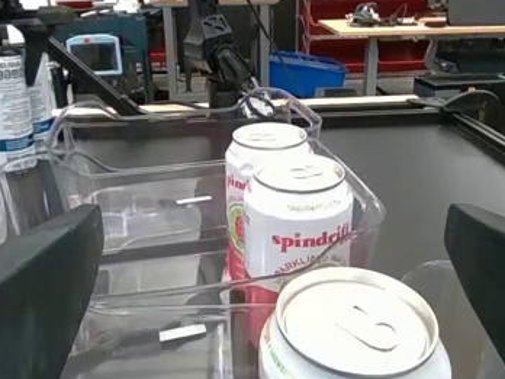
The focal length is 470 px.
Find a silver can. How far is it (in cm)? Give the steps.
Position in the image: (350, 344)
Endpoints: (263, 332), (438, 332)
Apparent span = 438 - 263 = 175 px
Real span ≈ 6.3 cm
Depth = focal length × real span / apparent span = 470 × 6.3 / 175 = 16.9 cm
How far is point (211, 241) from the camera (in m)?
0.45
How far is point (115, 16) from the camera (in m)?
2.34
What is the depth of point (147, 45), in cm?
240.2
